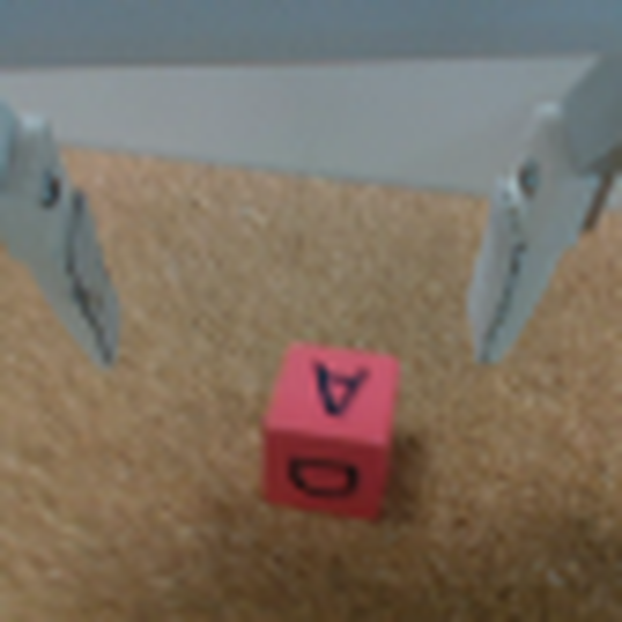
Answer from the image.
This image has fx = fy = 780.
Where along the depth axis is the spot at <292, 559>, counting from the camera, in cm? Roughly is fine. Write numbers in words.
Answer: Twenty-two centimetres
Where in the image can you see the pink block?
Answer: <329, 433>
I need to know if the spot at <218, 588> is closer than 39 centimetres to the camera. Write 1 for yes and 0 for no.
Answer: 1
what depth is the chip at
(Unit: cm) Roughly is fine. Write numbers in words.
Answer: Not in view
